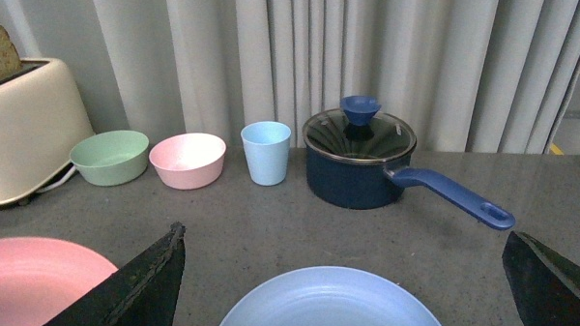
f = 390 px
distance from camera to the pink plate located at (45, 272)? 40.1 centimeters
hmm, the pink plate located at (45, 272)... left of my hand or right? Left
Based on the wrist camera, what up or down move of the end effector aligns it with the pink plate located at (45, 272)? Down by 23.8 centimeters
